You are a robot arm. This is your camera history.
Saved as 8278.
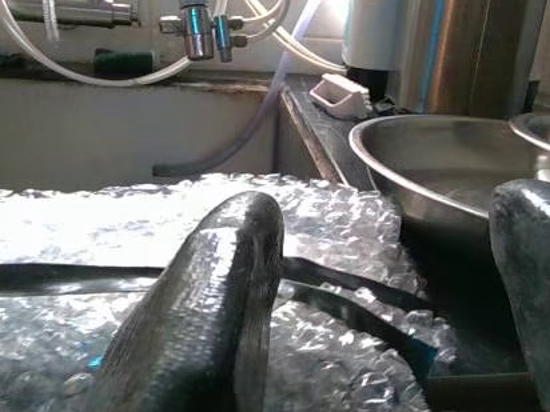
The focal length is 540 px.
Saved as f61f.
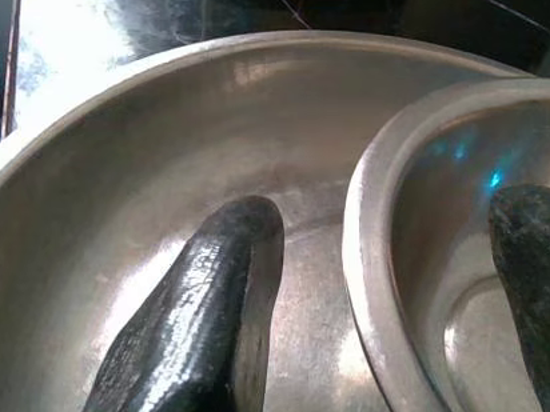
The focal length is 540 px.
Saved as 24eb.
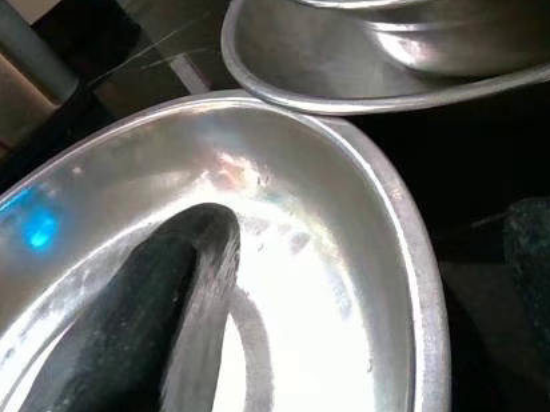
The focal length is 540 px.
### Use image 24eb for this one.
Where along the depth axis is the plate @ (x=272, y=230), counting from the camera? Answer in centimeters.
16.2

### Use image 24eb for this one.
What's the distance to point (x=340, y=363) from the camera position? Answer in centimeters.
12.5

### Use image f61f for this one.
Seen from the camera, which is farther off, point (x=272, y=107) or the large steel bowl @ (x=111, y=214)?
point (x=272, y=107)

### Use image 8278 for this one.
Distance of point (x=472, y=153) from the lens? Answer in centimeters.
31.3

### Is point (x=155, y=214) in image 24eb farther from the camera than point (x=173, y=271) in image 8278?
yes

